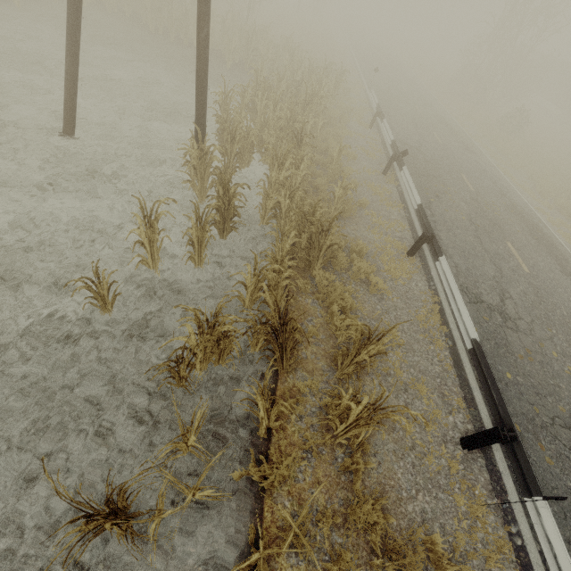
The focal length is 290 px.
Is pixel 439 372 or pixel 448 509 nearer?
pixel 448 509

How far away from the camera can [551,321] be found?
7.79m

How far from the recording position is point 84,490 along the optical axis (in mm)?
3678

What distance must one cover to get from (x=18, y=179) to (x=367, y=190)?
10.1 meters

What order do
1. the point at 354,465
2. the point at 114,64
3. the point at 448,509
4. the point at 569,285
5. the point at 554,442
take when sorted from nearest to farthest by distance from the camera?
the point at 354,465 < the point at 448,509 < the point at 554,442 < the point at 569,285 < the point at 114,64

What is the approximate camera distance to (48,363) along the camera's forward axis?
4.49m

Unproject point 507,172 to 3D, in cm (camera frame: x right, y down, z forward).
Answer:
(1269, -646, 1634)

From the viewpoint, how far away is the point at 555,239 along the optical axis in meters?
11.8

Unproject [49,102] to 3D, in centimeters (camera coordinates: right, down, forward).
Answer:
(-759, -590, 918)

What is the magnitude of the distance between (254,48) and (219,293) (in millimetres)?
16336

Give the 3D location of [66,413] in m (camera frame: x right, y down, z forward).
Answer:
(-3.18, 1.86, 4.14)

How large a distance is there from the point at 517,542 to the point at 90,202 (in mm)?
10339

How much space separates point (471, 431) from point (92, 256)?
8.17 m

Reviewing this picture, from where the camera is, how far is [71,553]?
332cm

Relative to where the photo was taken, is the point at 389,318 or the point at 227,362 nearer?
the point at 227,362

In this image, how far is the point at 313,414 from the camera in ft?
15.6

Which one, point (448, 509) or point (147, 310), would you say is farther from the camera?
point (147, 310)

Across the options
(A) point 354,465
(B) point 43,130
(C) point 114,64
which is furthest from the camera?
(C) point 114,64

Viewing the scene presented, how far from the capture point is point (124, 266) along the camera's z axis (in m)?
5.98

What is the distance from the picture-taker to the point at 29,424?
3963mm

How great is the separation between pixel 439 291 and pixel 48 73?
49.4 feet
